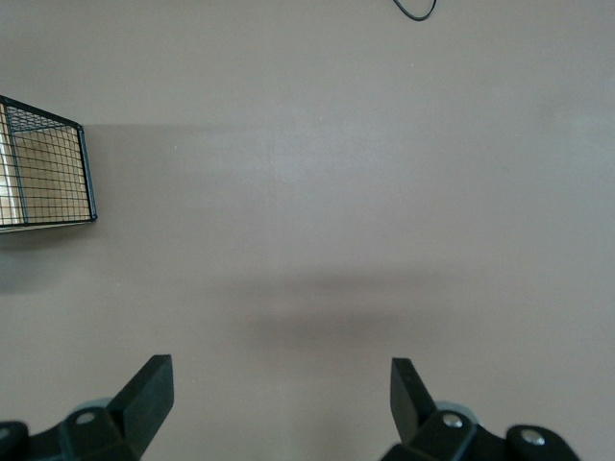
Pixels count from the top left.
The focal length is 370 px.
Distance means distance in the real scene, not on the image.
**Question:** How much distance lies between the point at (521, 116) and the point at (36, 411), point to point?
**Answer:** 93.4 centimetres

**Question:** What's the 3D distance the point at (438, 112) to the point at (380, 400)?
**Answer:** 47.7 centimetres

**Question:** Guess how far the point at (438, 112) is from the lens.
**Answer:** 58.0 centimetres

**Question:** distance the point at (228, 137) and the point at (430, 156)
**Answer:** 32.1 centimetres

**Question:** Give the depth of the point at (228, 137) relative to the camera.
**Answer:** 58.8 centimetres

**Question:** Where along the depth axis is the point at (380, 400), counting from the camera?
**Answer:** 61.5 centimetres

